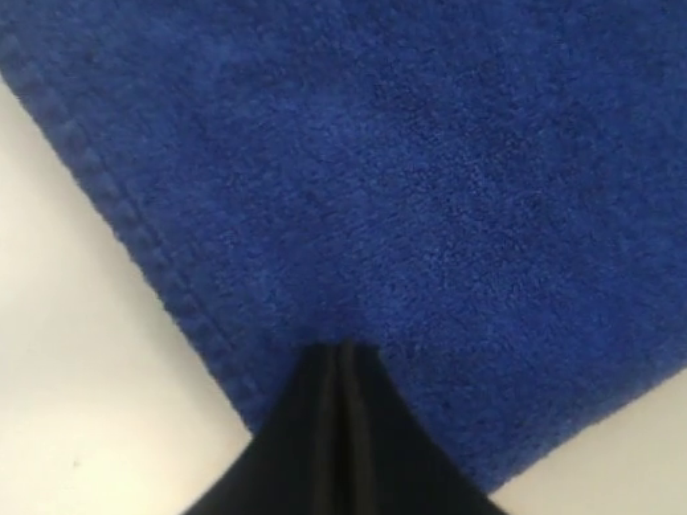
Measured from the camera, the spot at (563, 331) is 13.5 centimeters away.
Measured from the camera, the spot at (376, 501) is 7.2 centimeters away.
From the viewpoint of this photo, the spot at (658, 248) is 14.0 centimeters away.
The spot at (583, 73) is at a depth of 13.2 centimeters.
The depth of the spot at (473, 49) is 12.5 centimeters.
